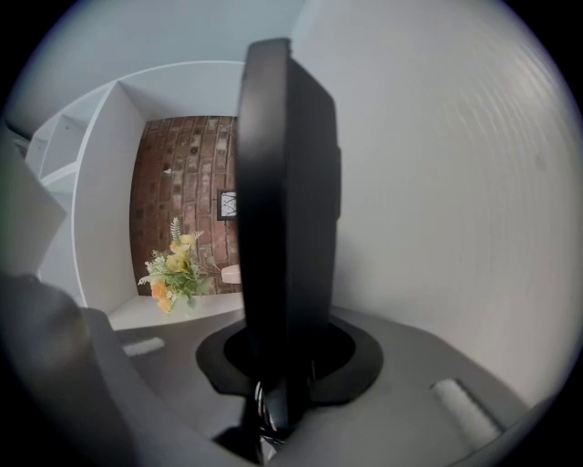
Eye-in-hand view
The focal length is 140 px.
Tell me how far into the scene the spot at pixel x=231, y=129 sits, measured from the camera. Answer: Somewhere near 0.495 m.
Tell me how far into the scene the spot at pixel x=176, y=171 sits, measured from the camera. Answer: Somewhere near 0.429 m.
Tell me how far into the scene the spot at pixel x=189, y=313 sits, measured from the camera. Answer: Somewhere near 0.245 m.
